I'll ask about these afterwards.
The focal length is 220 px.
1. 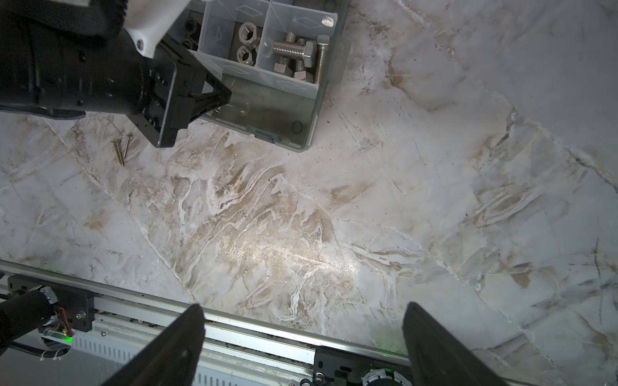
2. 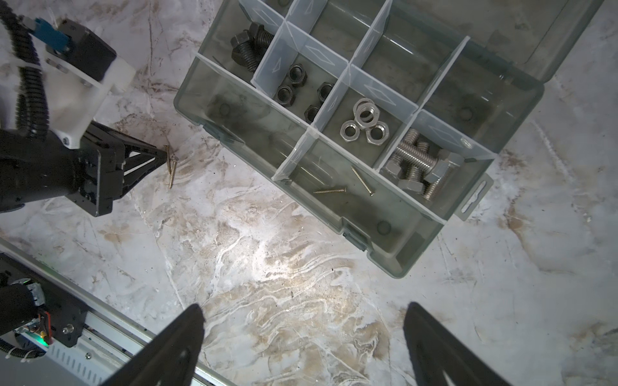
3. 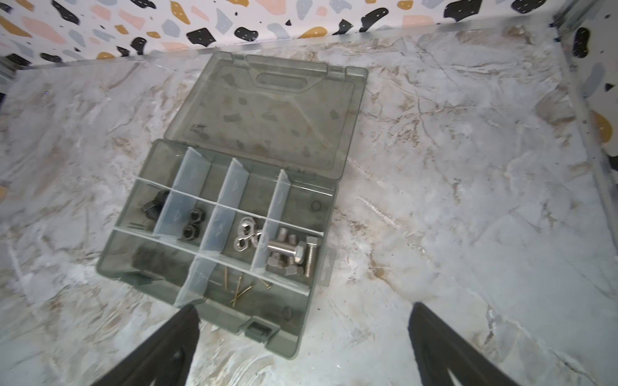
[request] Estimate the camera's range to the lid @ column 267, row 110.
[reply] 0.383 m
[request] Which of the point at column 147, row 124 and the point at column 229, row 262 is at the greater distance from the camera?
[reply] The point at column 147, row 124
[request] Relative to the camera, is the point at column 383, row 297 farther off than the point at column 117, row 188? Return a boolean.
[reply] False
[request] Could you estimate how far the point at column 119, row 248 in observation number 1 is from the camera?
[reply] 0.371 m
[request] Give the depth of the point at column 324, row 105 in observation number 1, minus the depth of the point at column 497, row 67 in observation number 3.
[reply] -0.059 m
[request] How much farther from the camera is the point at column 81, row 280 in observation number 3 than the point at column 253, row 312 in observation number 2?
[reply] 0.062 m
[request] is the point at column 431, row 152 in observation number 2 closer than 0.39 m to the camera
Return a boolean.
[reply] True
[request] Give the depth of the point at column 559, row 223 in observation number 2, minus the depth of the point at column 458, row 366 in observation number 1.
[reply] 0.157 m
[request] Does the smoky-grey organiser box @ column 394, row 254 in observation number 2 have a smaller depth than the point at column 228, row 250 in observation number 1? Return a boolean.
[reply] True
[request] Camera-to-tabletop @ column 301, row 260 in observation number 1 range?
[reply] 0.306 m
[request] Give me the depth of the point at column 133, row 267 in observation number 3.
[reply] 0.340 m
